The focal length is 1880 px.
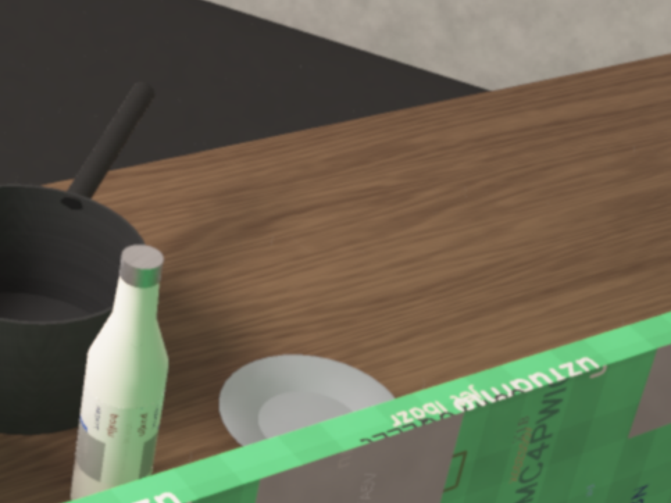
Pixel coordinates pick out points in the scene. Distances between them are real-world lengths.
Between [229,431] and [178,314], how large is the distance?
0.183m

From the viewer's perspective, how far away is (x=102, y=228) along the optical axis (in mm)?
1617

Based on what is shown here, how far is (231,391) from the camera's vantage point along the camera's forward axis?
159.0cm

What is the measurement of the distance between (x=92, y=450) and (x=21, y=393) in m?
0.107

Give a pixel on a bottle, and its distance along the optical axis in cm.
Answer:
(124, 384), 137.6 cm

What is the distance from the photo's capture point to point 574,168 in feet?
6.680

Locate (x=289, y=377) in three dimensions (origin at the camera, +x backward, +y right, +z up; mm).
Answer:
(-1628, -40, -109)

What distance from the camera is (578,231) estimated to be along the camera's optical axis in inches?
76.00

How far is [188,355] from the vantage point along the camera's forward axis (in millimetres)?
1646

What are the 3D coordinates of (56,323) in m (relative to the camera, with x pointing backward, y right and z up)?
(-1.460, -0.217, -0.056)

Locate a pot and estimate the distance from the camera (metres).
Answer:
(28, 279), 1.665 metres

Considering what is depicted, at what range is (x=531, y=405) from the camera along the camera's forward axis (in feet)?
2.891

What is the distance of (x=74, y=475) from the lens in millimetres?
1454

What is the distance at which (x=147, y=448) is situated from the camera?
56.11 inches
